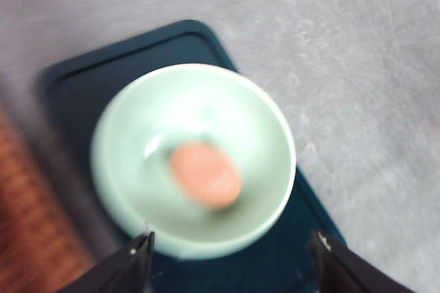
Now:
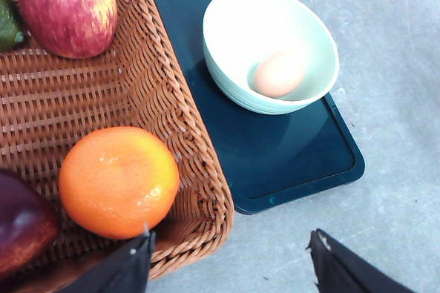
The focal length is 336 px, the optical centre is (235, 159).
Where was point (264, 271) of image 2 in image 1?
out of view
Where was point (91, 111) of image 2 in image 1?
out of view
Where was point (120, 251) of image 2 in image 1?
on the gripper
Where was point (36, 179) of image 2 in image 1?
out of view
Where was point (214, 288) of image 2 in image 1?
out of view
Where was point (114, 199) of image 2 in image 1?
out of view
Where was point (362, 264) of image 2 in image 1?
on the gripper
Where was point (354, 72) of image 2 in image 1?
[324, 112]
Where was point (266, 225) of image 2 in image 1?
out of view
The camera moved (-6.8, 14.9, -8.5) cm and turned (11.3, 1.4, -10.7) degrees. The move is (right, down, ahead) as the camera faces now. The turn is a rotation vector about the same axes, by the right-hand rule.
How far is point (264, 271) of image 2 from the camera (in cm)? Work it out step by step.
In image 1: out of view, so can't triangulate
Depth ≈ 29.1 cm
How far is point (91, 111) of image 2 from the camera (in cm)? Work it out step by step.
In image 1: out of view, so can't triangulate
Depth ≈ 28.5 cm
